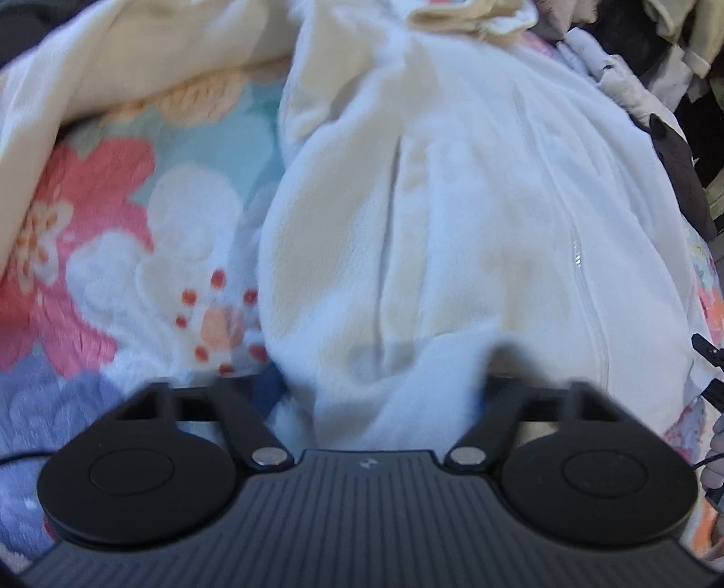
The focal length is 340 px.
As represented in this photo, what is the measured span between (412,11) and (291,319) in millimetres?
381

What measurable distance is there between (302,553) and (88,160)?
0.227m

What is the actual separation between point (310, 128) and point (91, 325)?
16.0 centimetres

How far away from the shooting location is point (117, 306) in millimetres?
124

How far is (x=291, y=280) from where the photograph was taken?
0.136 m

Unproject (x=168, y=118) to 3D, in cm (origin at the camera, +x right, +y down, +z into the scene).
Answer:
(-13.2, -10.9, 17.8)

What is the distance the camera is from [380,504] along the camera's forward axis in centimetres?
4.8

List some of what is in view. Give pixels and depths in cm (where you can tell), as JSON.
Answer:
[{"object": "floral bedspread", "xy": [113, 272], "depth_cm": 13.1}, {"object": "white fleece jacket", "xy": [453, 204]}, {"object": "cream garment", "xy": [113, 82], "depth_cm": 14.7}]

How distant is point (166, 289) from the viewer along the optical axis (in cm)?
13.9

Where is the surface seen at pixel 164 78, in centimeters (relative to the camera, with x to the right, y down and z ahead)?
(-14.4, -14.5, 17.6)

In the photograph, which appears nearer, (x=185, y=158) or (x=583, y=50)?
(x=185, y=158)

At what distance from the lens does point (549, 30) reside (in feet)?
2.356

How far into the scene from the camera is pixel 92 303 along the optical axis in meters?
0.120

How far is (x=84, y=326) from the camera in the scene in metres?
0.115

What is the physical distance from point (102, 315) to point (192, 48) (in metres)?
0.192

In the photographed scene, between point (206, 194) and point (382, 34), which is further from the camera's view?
point (382, 34)

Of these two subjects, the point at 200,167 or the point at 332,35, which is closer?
the point at 200,167

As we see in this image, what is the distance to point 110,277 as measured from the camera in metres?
0.129
